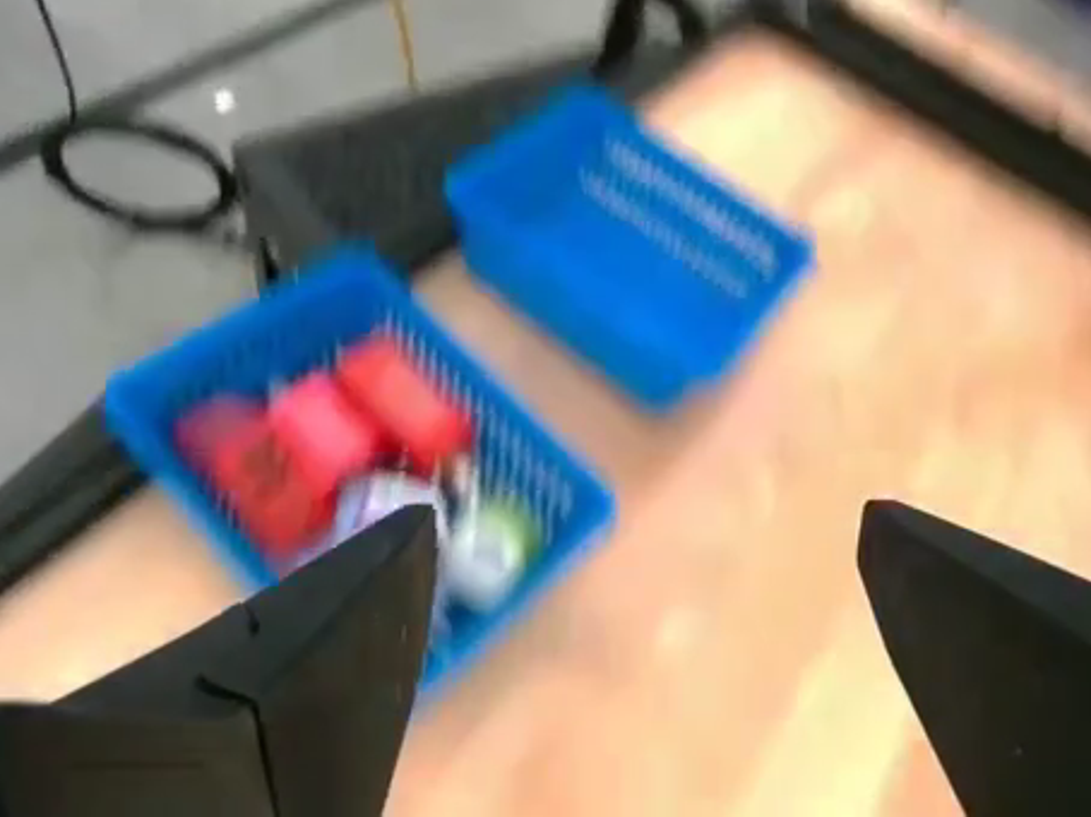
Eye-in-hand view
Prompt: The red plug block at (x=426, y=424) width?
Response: roughly 2.4cm

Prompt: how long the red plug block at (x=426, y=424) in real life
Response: roughly 5.7cm

